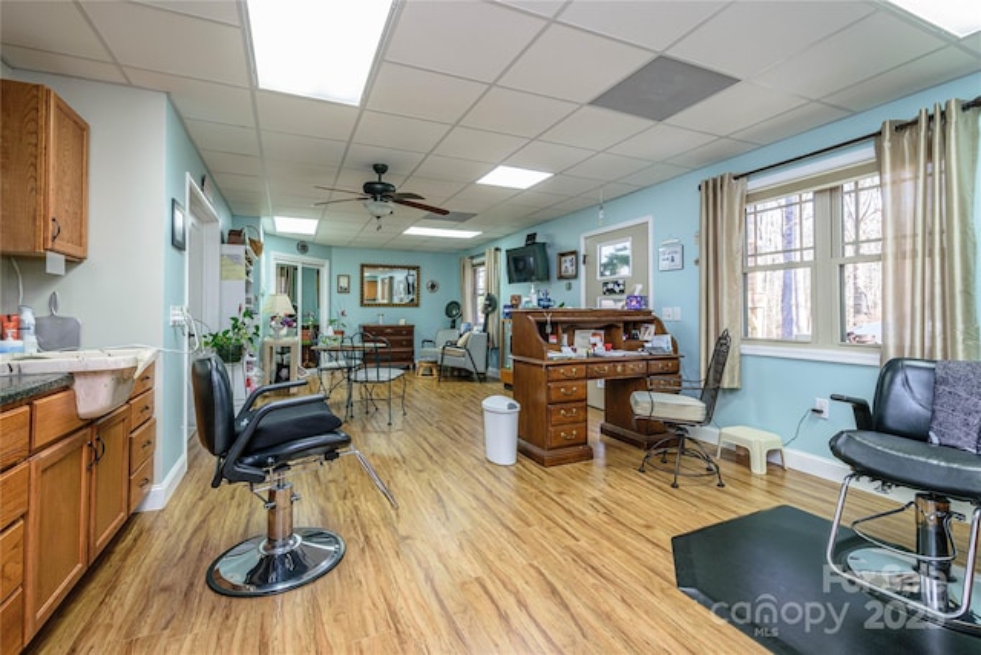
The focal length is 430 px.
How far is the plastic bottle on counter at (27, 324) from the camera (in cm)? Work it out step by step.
Edge pixels: (26, 306), (29, 346)
Physical size ~ 19.1 cm
Size in pixels = sqrt((29 - 26)**2 + (346 - 306)**2) = 40 px
Distance from the camera = focal length * physical size / size in pixels = 430 * 19.1 / 40 = 205.3 cm
